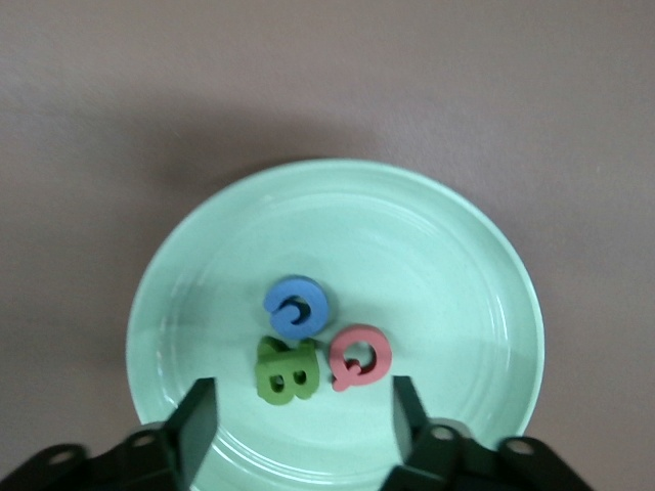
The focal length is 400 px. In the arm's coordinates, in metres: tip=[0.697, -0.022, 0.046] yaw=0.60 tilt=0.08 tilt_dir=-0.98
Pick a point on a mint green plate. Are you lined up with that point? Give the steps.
Mint green plate: at (410, 261)
Going straight down, the gripper lands at: (307, 356)
Error right in the picture ≈ 0.050 m
Error up in the picture ≈ 0.045 m
Picture right, in the arm's axes = (cos(yaw), sin(yaw)) = (cos(0.60), sin(0.60)) = (0.825, 0.565)
Picture up, in the arm's axes = (-sin(yaw), cos(yaw)) = (-0.565, 0.825)
Move = error right · picture right + error up · picture up = 0.050 · (0.825, 0.565) + 0.045 · (-0.565, 0.825) = (0.016, 0.065) m
New position = tip + move = (0.697, -0.022) + (0.016, 0.065) = (0.713, 0.043) m
Length of the move = √(0.016² + 0.065²) = 0.067 m
Lined up (within 0.02 m)? 0.067 ≥ 0.02, so no
